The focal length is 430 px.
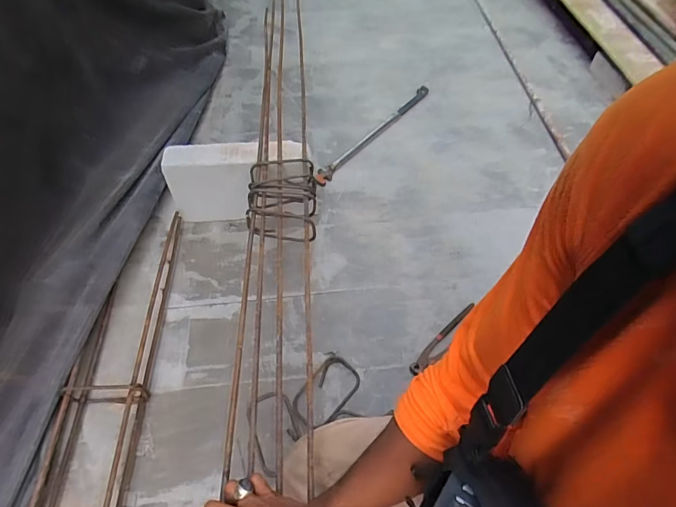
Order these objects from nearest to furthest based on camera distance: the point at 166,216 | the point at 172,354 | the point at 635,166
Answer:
the point at 635,166, the point at 172,354, the point at 166,216

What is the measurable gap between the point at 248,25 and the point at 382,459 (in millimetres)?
1667

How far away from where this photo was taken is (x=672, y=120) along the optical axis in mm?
224

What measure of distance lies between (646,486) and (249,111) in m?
1.363

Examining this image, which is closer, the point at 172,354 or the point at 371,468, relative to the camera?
the point at 371,468

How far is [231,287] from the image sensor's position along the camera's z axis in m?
1.015

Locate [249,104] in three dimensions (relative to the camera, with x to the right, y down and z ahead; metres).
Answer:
(-0.289, -0.485, 1.411)

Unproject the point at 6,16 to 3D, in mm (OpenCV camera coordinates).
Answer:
(-592, -424, 775)

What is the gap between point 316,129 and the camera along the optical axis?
1.317m

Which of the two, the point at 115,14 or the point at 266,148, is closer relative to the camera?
the point at 266,148

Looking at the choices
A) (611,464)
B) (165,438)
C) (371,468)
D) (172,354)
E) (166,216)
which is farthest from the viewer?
(166,216)

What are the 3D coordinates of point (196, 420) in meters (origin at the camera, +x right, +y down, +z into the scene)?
(-0.275, 0.323, 0.840)

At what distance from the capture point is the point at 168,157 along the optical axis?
97.3 cm

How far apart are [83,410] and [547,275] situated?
0.883 m

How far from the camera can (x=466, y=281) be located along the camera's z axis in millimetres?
1021

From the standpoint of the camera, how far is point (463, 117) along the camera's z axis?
141.2cm

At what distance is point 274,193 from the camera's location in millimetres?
944

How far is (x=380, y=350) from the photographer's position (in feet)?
3.027

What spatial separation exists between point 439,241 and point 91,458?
2.879 feet

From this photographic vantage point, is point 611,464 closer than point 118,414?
Yes

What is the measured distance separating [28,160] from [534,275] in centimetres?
97.9

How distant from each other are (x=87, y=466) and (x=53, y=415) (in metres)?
0.115

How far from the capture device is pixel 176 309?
978mm
